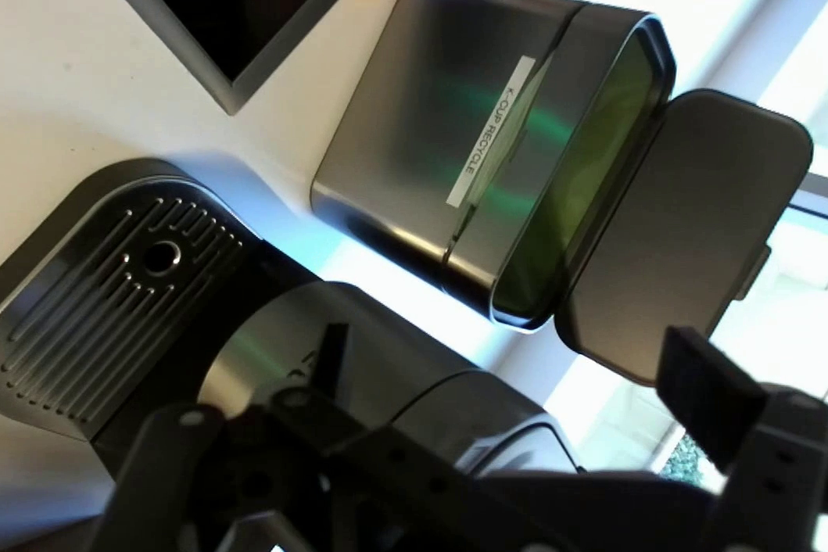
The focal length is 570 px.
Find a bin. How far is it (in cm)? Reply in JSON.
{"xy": [690, 219], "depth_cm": 44.6}
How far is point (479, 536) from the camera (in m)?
0.072
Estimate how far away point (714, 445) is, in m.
0.133
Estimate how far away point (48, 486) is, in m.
0.460
